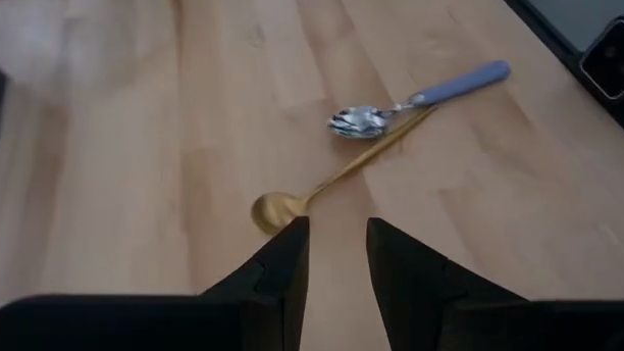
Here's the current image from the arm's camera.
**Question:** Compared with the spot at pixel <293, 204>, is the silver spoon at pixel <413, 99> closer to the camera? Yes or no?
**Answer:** No

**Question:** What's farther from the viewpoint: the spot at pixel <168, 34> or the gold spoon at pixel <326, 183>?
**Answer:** The spot at pixel <168, 34>

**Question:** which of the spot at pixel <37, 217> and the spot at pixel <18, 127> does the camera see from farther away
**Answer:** The spot at pixel <18, 127>

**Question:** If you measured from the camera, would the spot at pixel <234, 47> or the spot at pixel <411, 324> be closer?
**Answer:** The spot at pixel <411, 324>

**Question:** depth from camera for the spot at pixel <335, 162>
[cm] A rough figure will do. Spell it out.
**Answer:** Twenty-six centimetres

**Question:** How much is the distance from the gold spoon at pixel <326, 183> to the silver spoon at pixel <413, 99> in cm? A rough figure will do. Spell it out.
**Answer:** Ten centimetres

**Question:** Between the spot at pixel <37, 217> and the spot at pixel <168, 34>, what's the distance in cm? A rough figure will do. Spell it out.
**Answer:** Twenty-three centimetres

